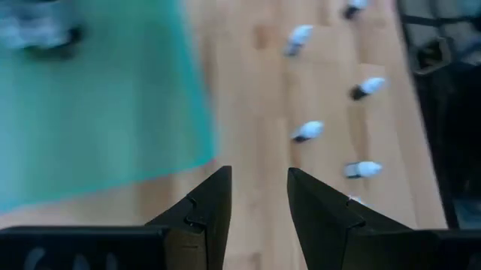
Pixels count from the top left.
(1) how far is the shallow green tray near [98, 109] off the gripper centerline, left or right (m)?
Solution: Around 0.160 meters left.
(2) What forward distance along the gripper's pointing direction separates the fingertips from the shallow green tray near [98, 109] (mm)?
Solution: Still 149 millimeters.
